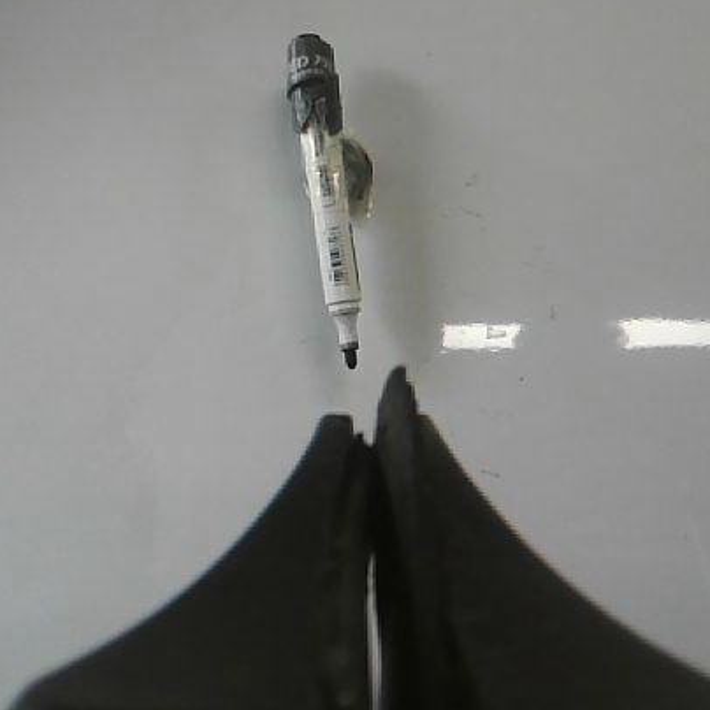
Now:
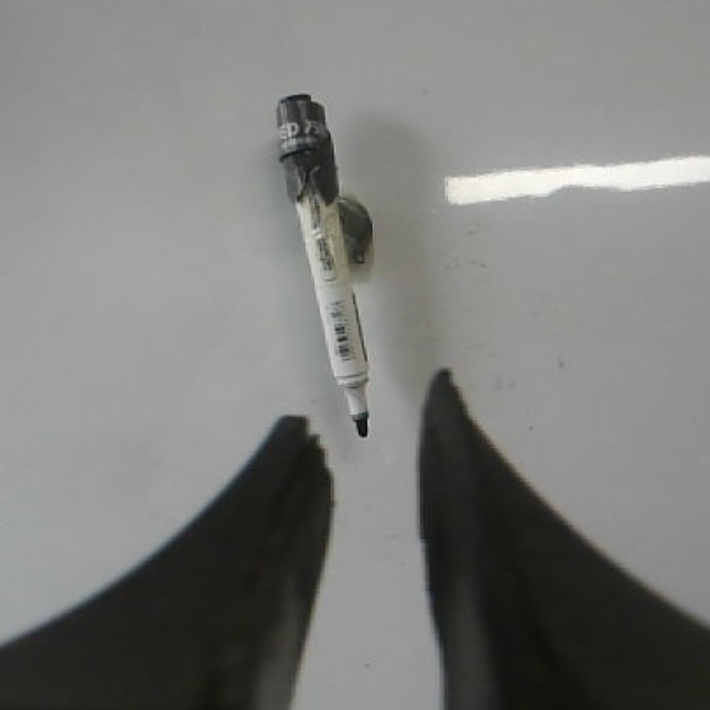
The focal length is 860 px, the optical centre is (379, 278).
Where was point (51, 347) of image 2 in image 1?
[43, 270]
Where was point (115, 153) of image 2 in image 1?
[129, 90]
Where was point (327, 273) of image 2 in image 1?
[326, 199]
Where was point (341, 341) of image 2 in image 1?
[336, 266]
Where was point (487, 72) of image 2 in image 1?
[490, 37]
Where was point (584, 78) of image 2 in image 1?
[581, 47]
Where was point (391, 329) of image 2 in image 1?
[384, 273]
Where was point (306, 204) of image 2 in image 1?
[310, 133]
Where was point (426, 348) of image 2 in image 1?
[417, 293]
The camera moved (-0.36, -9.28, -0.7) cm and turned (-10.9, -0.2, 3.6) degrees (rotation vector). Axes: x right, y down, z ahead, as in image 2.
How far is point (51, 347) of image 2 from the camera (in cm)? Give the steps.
Same point in image 1: (43, 270)
Lens distortion: small
Corrected for the turn = (43, 270) rotated by (10.9, 0.2, -3.6) degrees = (35, 126)
Parallax in y = 126 − 347 = -221 px
Pixels from centre = 126 − 278 = -152 px
Depth = (focal length × move down − pixels from centre × move ahead) ÷ parallax = (860 × (-9.28) − (-152) × (-0.7)) ÷ (-221) = (-7980.8 − 106.4) ÷ (-221) = -8087.2 ÷ (-221) = 36.6 cm
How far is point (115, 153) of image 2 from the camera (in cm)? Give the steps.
Same point in image 1: (129, 90)
Lens distortion: small
Corrected for the turn = (129, 90) rotated by (10.9, 0.2, -3.6) degrees = (100, -73)
Parallax in y = -73 − 153 = -226 px
Pixels from centre = -73 − 278 = -351 px
Depth = (focal length × move down − pixels from centre × move ahead) ÷ parallax = (860 × (-9.28) − (-351) × (-0.7)) ÷ (-226) = (-7980.8 − 245.7) ÷ (-226) = -8226.5 ÷ (-226) = 36.4 cm
